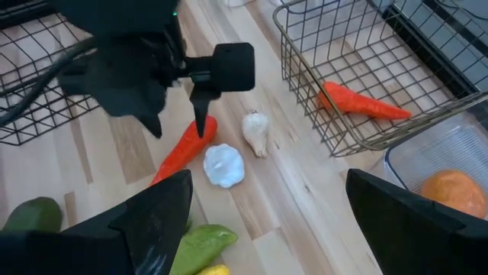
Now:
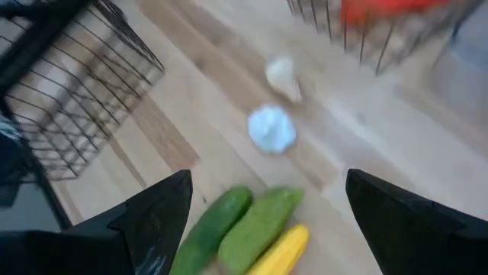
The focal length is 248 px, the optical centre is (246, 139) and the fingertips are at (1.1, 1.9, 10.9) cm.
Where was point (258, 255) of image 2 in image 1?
out of view
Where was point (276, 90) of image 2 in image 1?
[245, 136]
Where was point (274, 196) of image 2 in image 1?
[211, 231]
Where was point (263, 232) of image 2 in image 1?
[189, 262]
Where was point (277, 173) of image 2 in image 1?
[218, 207]
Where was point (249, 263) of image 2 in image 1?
out of view
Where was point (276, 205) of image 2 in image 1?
[209, 240]
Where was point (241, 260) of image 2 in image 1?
out of view
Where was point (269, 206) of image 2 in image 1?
[202, 239]
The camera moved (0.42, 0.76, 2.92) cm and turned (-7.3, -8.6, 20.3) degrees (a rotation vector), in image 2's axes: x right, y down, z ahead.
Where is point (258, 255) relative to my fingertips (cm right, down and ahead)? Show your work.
Same point in image 1: out of view, so can't triangulate
Estimated depth ≈ 28.1 cm
Right of the camera = (x - centre x) * depth / focal length = (258 - 246) * 28.1 / 248 = 1.4 cm
Down from the camera = (y - centre y) * depth / focal length = (255 - 139) * 28.1 / 248 = 13.1 cm
Offset = (right, down, depth) - fingertips = (1.4, 13.1, 28.1) - (1.1, 1.9, 10.9) = (0.3, 11.2, 17.2) cm
Would the fingertips close on that exact spot? no
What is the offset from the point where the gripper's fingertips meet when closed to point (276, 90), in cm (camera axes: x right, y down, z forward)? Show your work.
Same point in image 1: (245, 136)
Lens distortion: small
Without the rotation = (245, 136) rotated by (7.3, 8.6, -20.3) degrees = (275, 99)
Disparity in y = 99 - 90 = 9 px, too small to triangulate
Estimated depth ≈ 32.8 cm
Right of the camera = (x - centre x) * depth / focal length = (276 - 246) * 32.8 / 248 = 4.0 cm
Down from the camera = (y - centre y) * depth / focal length = (90 - 139) * 32.8 / 248 = -6.5 cm
Offset = (right, down, depth) - fingertips = (4.0, -6.5, 32.8) - (1.1, 1.9, 10.9) = (2.9, -8.4, 21.9) cm
Would the fingertips close on that exact spot? no
